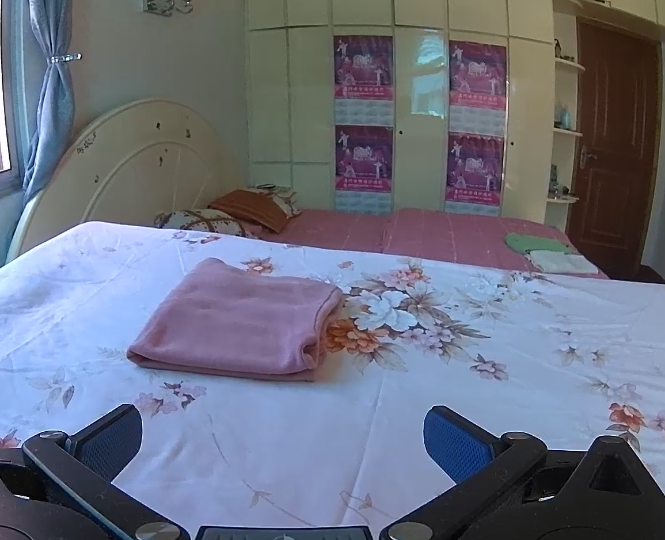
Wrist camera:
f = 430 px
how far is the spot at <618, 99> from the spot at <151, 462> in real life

3.52 m

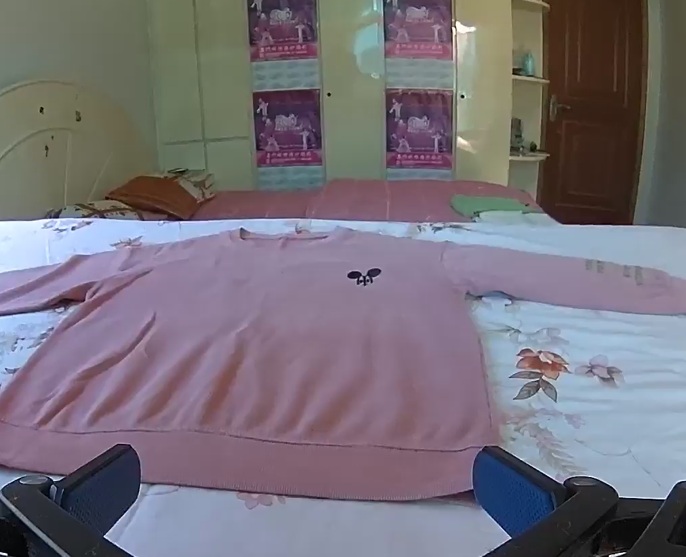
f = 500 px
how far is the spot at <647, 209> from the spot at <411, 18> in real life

2.10 m

